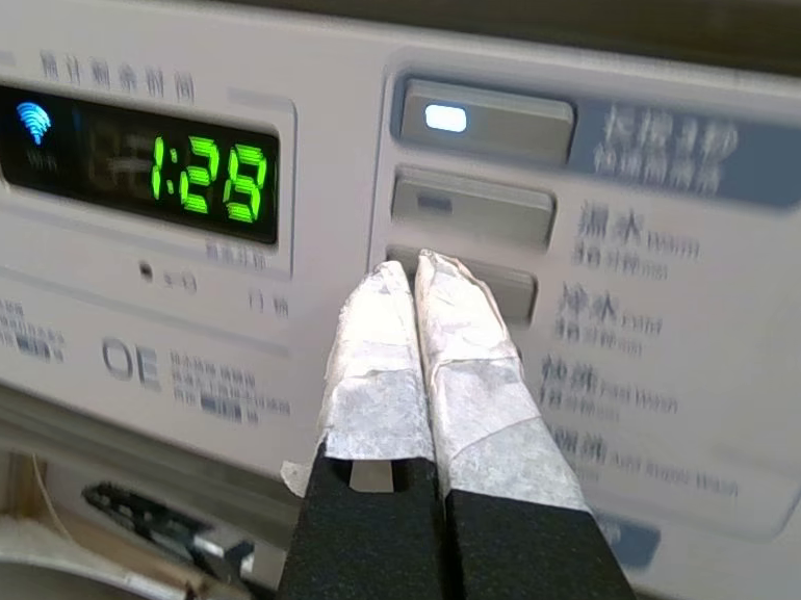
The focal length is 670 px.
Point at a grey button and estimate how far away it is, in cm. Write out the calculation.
Position in the image: (467, 120)
Endpoints: (403, 109), (571, 135)
Apparent span = √((571 − 403)² + (135 − 109)²) = 170 px
Physical span ≈ 3.1 cm
Depth = focal length × physical span / apparent span = 670 × 3.1 / 170 = 12.2 cm
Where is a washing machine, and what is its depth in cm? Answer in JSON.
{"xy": [75, 148], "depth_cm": 15.3}
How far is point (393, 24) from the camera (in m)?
0.12
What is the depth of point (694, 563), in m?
0.14
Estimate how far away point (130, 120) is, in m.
0.14
